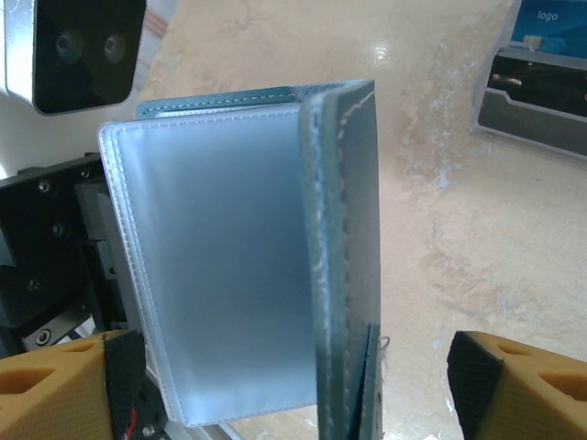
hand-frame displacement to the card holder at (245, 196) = 1.2 cm left / 3.7 cm up / 1.4 cm forward
